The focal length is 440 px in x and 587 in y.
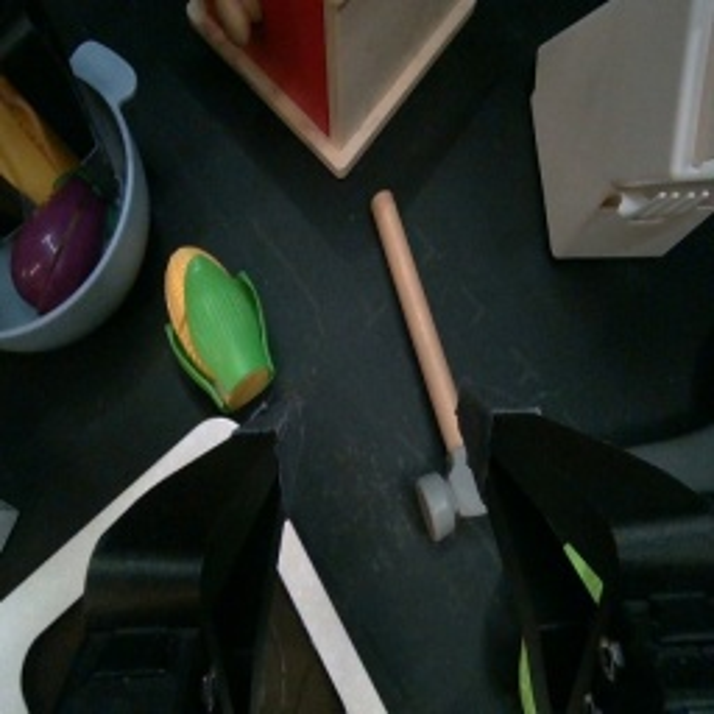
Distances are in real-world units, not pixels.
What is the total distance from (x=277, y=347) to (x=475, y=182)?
13.9 cm

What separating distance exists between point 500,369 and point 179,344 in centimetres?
16.8

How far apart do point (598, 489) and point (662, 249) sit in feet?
0.720

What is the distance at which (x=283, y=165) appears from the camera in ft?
0.864

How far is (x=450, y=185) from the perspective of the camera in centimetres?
26.3

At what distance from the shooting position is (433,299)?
24.7 cm

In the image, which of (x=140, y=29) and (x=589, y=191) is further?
(x=140, y=29)

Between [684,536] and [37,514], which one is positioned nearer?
[684,536]

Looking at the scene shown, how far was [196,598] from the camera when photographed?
0.226 feet

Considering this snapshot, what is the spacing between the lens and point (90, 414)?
22.9cm

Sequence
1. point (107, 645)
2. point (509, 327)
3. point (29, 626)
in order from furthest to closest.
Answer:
1. point (509, 327)
2. point (29, 626)
3. point (107, 645)

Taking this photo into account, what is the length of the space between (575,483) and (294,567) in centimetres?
15.2

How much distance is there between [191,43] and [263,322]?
16.6cm

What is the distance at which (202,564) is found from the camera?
2.75 inches

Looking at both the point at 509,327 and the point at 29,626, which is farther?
the point at 509,327

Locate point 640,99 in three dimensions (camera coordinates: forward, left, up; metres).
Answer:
(0.176, -0.114, 0.078)

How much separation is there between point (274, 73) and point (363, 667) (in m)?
0.245

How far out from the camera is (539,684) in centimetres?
10.1

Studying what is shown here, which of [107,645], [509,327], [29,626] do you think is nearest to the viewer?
[107,645]

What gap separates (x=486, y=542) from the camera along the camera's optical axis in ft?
0.721

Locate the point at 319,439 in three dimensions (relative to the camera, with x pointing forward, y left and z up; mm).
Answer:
(228, 21, -33)

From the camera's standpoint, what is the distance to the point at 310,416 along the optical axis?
9.08 inches

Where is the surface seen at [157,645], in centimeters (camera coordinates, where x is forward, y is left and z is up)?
(6.8, 3.2, -3.4)
